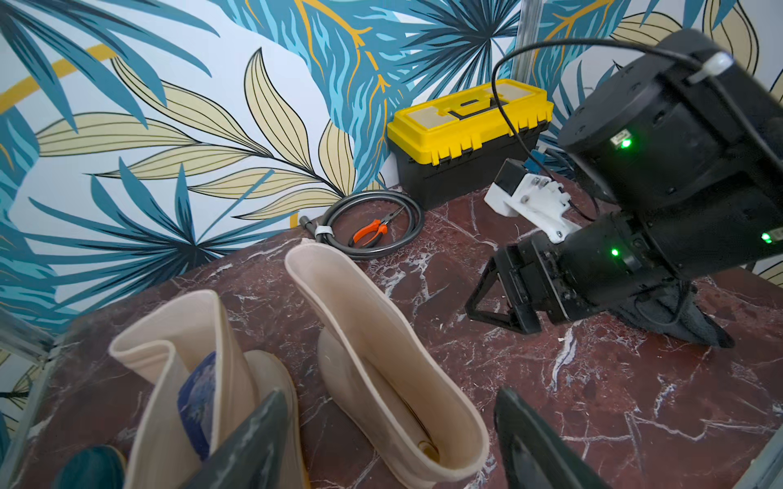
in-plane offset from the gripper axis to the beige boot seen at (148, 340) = Left 16.1 cm; down 4.8 cm.
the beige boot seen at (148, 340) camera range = 18.2 cm.
